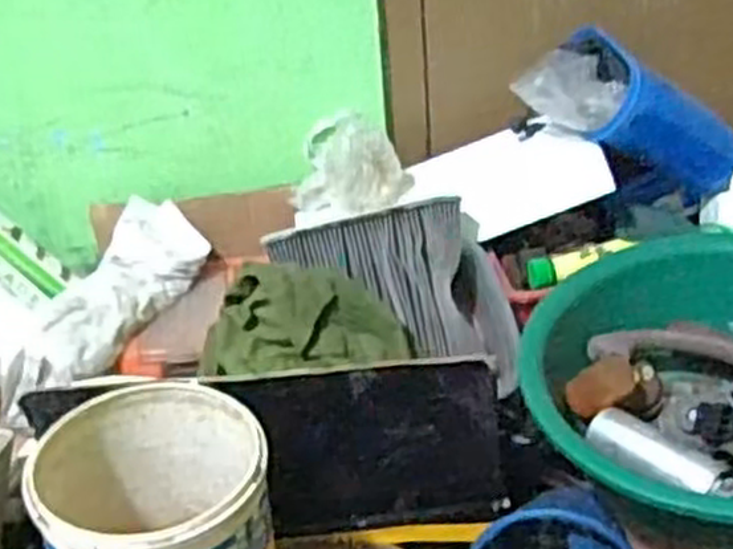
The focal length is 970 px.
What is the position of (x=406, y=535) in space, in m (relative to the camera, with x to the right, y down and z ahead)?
(0.039, 0.256, 0.936)

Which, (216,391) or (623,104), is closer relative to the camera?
(216,391)

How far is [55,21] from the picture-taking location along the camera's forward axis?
105.1 centimetres

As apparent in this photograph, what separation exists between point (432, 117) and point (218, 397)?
1.621ft

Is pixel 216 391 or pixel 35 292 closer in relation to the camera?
pixel 216 391

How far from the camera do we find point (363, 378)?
34.43 inches

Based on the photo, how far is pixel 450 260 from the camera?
97.7 centimetres

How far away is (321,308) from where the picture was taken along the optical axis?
36.43 inches

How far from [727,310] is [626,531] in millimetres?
241

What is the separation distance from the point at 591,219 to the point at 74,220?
61.3 centimetres

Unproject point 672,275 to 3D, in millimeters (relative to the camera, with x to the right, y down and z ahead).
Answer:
(301, 1, 944)

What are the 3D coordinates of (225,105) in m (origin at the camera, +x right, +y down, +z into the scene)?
(-0.158, -0.189, 1.111)

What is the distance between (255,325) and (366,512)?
211 millimetres

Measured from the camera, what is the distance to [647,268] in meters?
0.940

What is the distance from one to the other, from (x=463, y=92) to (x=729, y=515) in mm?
614

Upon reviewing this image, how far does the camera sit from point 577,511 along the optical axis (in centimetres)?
94.1

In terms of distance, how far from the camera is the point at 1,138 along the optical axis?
110.8 centimetres

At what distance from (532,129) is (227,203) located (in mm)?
365

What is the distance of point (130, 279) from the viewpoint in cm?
108.1

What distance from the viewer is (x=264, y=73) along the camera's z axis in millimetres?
1094

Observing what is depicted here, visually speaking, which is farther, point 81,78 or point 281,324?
point 81,78

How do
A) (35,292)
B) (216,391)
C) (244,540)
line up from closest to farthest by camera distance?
(244,540), (216,391), (35,292)

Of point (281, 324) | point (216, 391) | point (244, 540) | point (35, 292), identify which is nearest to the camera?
point (244, 540)
